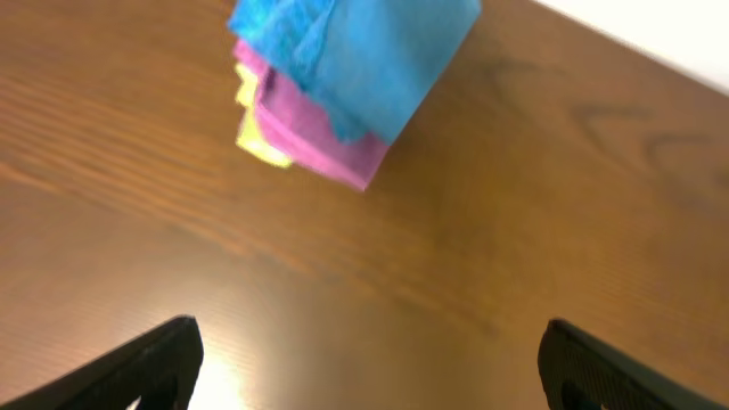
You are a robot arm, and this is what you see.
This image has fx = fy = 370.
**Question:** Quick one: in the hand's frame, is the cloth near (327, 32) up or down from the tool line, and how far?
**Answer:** 0.068 m up

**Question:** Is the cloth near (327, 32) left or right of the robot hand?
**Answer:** left

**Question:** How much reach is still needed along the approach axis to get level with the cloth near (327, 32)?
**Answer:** 0.188 m

